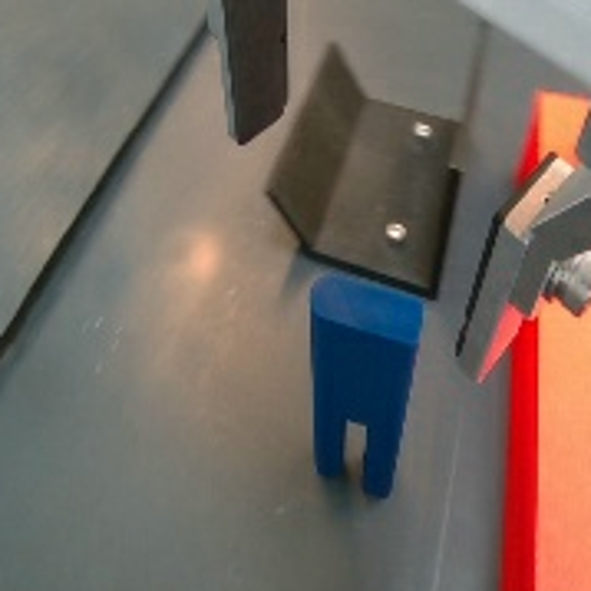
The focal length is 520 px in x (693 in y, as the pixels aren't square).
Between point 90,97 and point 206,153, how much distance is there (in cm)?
8.0

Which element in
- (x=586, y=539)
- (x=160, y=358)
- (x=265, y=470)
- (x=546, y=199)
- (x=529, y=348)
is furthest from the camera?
(x=160, y=358)

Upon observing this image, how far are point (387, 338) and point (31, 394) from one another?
211 millimetres

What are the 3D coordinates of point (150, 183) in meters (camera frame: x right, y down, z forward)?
(-0.099, -0.057, 0.361)

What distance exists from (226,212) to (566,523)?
23.9 cm

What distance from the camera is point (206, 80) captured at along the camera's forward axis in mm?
411

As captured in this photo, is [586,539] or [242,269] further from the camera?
[242,269]

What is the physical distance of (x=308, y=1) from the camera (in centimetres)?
46.1

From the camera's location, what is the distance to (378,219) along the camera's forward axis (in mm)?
324

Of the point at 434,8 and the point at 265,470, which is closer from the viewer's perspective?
the point at 265,470

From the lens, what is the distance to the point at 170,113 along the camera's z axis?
0.394m

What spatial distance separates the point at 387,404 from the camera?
0.641 ft

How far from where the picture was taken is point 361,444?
0.858 feet

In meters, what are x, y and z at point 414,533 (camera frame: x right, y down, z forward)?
(0.056, 0.084, 0.239)

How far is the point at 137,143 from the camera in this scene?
38.1cm

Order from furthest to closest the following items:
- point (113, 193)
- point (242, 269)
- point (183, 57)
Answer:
1. point (183, 57)
2. point (113, 193)
3. point (242, 269)

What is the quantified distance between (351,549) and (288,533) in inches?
1.19

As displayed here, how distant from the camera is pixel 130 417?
10.88 inches

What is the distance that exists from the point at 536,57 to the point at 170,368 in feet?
1.111

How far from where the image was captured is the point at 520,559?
201mm

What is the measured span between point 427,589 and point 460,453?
55 mm

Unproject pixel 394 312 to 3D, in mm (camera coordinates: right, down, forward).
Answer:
(34, 4, 175)

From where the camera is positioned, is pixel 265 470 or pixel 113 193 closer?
pixel 265 470
